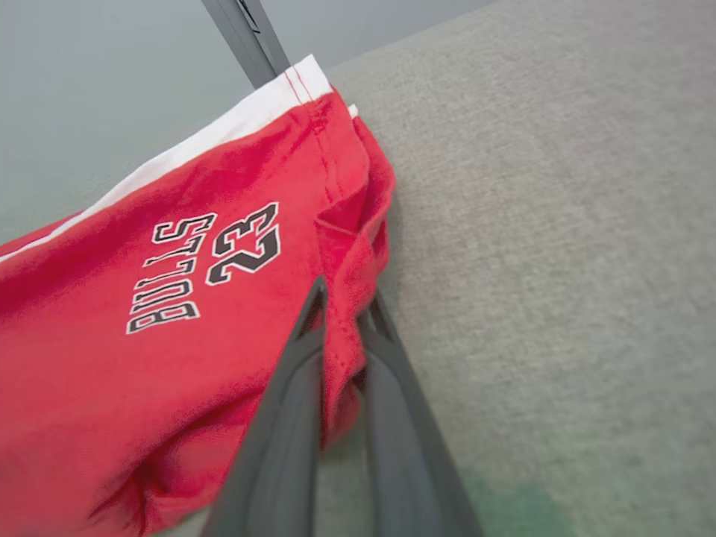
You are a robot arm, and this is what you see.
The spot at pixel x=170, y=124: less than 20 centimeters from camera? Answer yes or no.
no
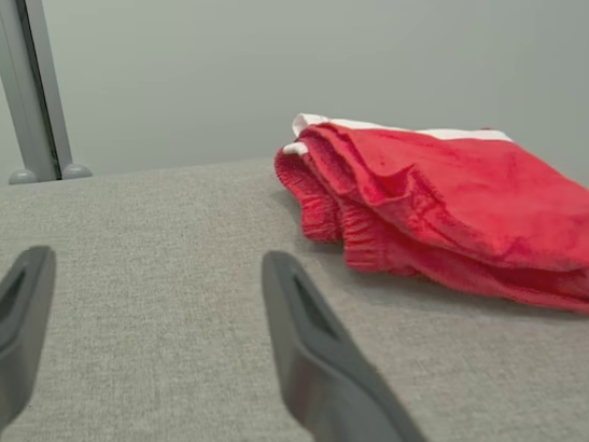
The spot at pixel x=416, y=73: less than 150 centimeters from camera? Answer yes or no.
yes
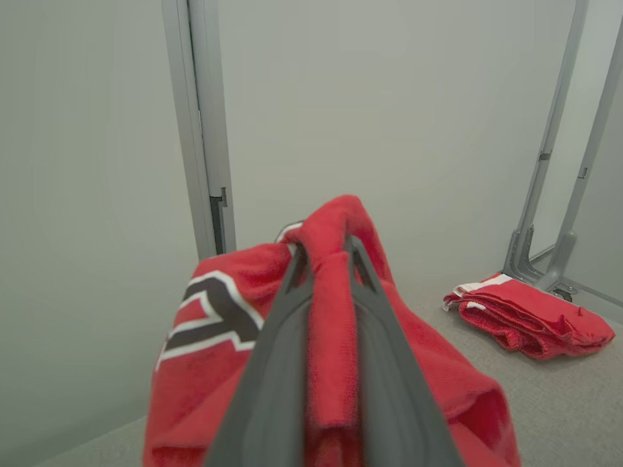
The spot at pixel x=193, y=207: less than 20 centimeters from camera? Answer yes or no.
no
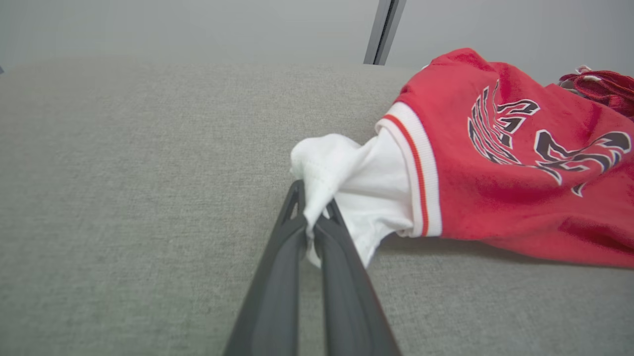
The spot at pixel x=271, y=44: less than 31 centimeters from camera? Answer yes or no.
no
